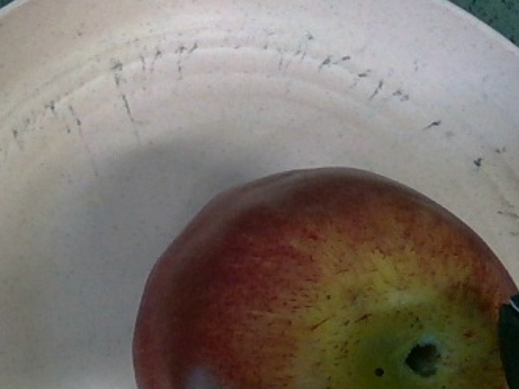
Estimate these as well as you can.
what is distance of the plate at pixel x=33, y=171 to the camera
about 17.6 cm

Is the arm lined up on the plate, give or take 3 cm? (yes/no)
no

